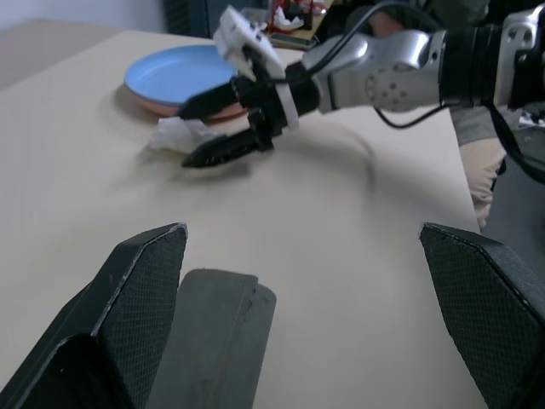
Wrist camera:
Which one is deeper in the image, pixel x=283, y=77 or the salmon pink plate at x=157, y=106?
salmon pink plate at x=157, y=106
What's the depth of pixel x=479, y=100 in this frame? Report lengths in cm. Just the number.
27.1
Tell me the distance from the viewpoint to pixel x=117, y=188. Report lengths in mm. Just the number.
313
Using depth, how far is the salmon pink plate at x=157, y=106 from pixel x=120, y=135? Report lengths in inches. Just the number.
2.1
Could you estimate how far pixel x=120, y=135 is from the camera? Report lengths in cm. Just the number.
37.9
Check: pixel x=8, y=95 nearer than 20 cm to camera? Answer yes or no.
No
